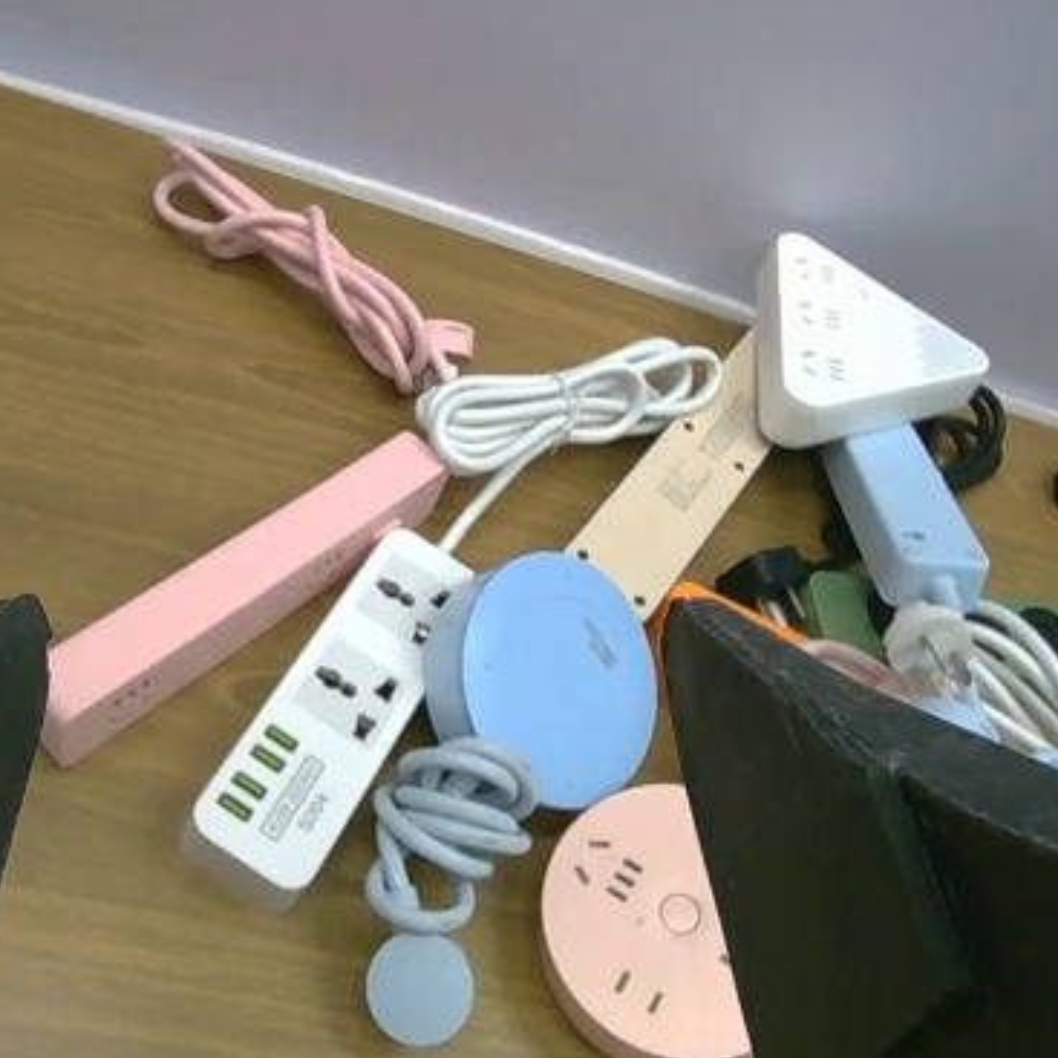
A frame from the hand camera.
Going left to right through the image, is the white plug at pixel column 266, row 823 the first of the pink round socket and the white plug you would count?
A: yes
B: no
A

Turned a quarter turn counterclockwise, would the pink round socket sit above the white plug in the picture?
A: no
B: yes
B

